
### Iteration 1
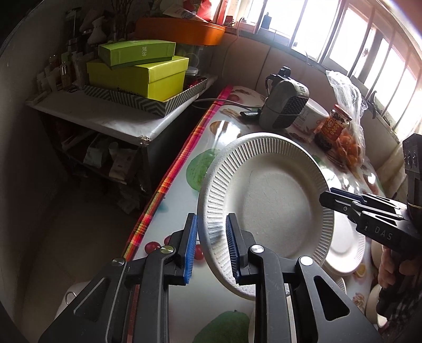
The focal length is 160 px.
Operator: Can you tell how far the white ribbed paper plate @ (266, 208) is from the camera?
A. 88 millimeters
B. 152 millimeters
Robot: B. 152 millimeters

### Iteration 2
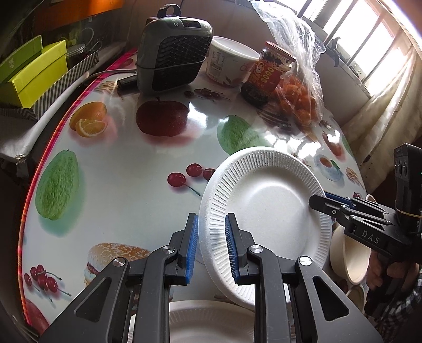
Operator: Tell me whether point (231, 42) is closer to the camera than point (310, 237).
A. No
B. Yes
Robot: A. No
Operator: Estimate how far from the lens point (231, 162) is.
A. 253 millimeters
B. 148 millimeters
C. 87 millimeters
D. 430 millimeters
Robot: B. 148 millimeters
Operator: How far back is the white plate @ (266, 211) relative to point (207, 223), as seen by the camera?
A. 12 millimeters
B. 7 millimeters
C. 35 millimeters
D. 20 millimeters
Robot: C. 35 millimeters
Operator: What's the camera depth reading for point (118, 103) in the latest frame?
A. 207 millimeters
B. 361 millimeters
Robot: A. 207 millimeters
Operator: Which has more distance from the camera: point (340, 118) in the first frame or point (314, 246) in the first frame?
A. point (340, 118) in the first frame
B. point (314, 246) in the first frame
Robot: A. point (340, 118) in the first frame

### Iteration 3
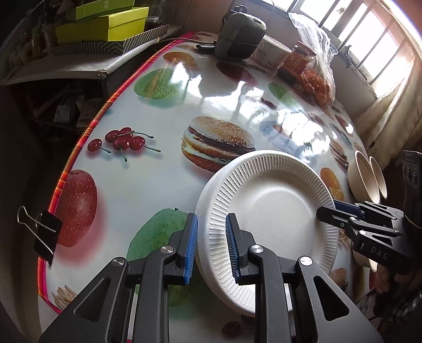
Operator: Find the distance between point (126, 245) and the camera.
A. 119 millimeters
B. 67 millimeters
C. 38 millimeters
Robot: A. 119 millimeters
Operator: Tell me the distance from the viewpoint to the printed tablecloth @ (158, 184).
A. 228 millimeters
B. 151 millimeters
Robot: B. 151 millimeters
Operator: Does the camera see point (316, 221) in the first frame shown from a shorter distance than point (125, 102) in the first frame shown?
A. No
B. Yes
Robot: B. Yes
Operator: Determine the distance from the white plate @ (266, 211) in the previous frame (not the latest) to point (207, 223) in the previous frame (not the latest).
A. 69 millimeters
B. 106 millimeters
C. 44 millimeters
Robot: A. 69 millimeters
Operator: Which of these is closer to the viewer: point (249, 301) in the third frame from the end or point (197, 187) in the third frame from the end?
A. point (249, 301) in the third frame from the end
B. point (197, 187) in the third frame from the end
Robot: A. point (249, 301) in the third frame from the end
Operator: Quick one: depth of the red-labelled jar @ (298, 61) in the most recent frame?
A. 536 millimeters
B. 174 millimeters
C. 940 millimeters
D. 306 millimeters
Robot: D. 306 millimeters
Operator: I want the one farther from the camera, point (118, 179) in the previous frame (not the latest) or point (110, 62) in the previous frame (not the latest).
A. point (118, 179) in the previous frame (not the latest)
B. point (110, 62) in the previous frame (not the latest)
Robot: B. point (110, 62) in the previous frame (not the latest)
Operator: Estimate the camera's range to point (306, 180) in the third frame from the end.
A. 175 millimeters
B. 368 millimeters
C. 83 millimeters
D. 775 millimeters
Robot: A. 175 millimeters
